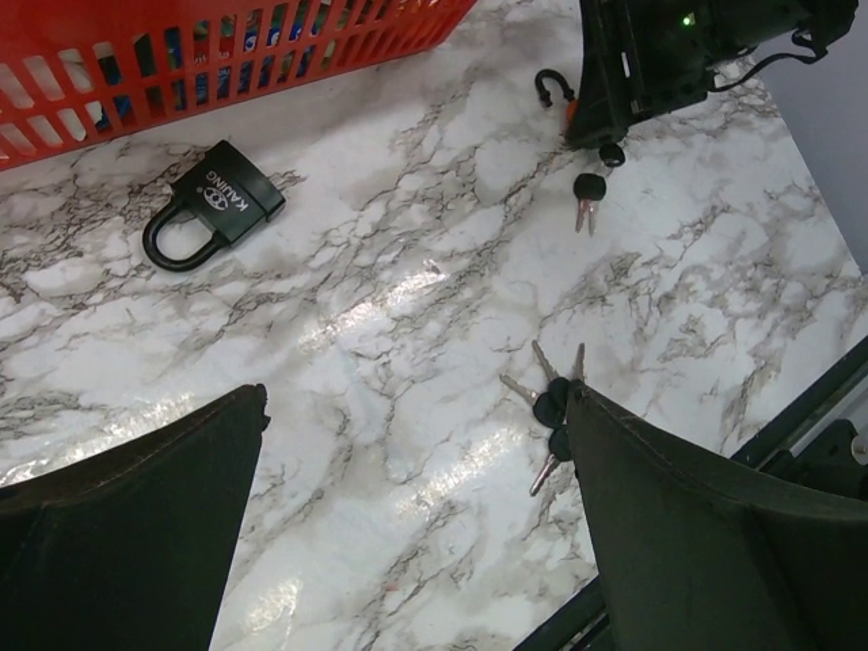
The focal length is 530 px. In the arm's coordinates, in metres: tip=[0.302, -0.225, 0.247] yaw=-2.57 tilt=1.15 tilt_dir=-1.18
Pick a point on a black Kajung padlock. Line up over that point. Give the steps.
Black Kajung padlock: at (224, 190)
Spot straight below the gripper: (304, 434)
Gap right in the image ≈ -0.064 m
Gap up in the image ≈ 0.152 m
Image right, in the arm's axes = (cos(yaw), sin(yaw)) = (cos(-2.57), sin(-2.57)) = (-0.841, -0.541)
Image up, in the arm's axes = (-sin(yaw), cos(yaw)) = (0.541, -0.841)
Move = gap right * image right + gap up * image up = -0.064 * (-0.841, -0.541) + 0.152 * (0.541, -0.841) = (0.136, -0.093) m
New position = tip + move = (0.302, -0.225) + (0.136, -0.093) = (0.438, -0.318) m
Distance to move = sqrt(0.136^2 + (-0.093)^2) = 0.165 m
Lined up already (within 0.02 m)? 0.165 >= 0.02, so no
